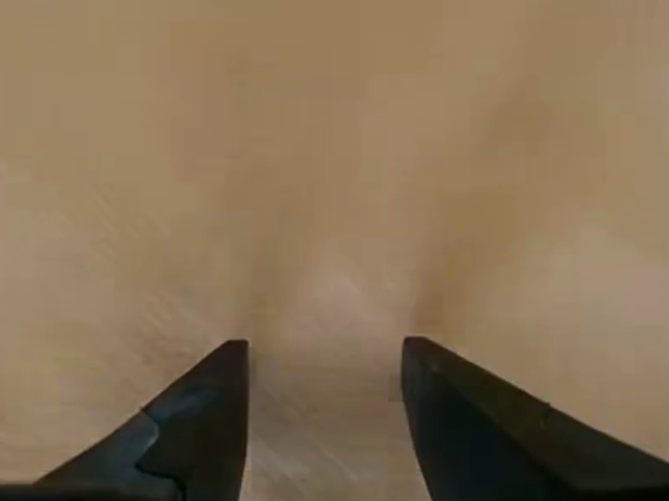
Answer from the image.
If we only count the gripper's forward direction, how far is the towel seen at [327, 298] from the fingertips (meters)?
Something like 0.012 m.
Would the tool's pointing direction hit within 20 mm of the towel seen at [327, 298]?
Yes.
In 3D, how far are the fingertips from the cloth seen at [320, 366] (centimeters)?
0.7 cm away.
